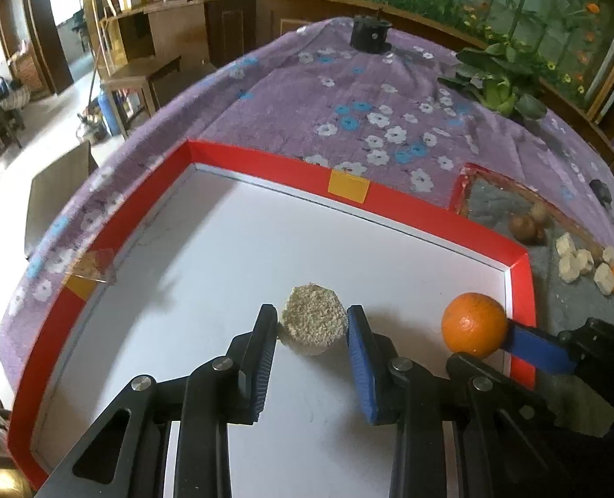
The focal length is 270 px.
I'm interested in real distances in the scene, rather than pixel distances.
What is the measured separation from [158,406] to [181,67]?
4.761ft

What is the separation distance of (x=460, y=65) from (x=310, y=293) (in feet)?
1.286

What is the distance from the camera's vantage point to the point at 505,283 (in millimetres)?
157

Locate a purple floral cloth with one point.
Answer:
[358, 94]

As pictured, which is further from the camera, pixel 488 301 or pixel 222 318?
pixel 222 318

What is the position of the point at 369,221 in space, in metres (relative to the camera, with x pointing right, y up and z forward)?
(0.041, 0.018, 0.176)

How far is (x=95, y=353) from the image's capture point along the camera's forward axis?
113mm

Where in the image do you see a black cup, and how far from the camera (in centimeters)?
[371,34], 33.3 centimeters

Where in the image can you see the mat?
(579,314)

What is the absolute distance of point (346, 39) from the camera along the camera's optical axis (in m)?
0.383

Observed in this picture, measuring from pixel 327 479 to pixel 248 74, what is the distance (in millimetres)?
374

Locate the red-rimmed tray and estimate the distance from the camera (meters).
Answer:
(402, 213), 0.166 meters

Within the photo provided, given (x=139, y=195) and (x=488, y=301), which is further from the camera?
(x=139, y=195)

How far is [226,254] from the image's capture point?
0.156 metres

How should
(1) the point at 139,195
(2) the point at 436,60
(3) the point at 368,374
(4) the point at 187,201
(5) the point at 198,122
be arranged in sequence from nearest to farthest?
(3) the point at 368,374, (1) the point at 139,195, (4) the point at 187,201, (5) the point at 198,122, (2) the point at 436,60

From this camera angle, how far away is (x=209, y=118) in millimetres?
234

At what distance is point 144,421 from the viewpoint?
0.050 meters

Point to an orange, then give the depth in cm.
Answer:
(474, 324), 10.0 cm

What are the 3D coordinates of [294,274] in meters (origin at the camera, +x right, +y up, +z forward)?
(-0.007, -0.014, 0.152)

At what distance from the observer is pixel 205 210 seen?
17.2 cm

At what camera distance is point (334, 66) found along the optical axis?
0.311 metres

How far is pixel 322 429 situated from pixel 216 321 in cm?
7.6

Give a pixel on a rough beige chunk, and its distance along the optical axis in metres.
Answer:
(314, 325), 0.108 metres
